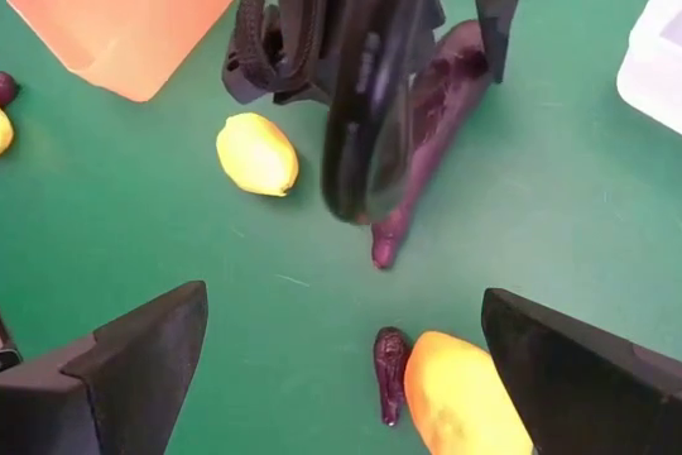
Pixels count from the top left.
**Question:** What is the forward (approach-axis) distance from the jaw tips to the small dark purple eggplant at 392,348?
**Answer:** Approximately 11.1 cm.

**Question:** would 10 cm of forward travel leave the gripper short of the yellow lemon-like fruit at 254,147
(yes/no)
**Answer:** Yes.

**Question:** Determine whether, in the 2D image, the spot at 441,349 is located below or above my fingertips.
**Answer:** In the 2D image, the spot at 441,349 is below the fingertips.

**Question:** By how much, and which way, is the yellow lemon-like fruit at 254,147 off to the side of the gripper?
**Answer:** Probably 4.9 cm to the left.

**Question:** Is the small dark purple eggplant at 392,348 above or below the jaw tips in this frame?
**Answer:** In the frame, the small dark purple eggplant at 392,348 is below the jaw tips.

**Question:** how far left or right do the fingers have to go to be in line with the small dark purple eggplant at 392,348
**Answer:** Roughly 3.8 cm to the right.

